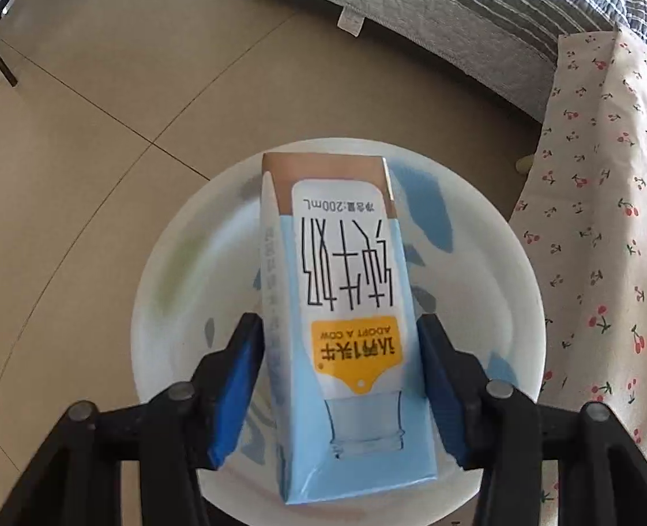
Comparing how far the spot at (254, 213) and the spot at (161, 182) are from the camera, the farther is the spot at (161, 182).
Comparing how far the spot at (612, 70) and the spot at (115, 228) are from the camera, the farther is the spot at (115, 228).
Comparing how far the spot at (262, 522) and the spot at (185, 137) are from the camera, the farther is the spot at (185, 137).
Along the camera's viewing axis, the spot at (161, 310) is one hundred forty-seven millimetres out.
The distance from the spot at (254, 213) to the spot at (262, 522) is one hundred forty-eight millimetres.
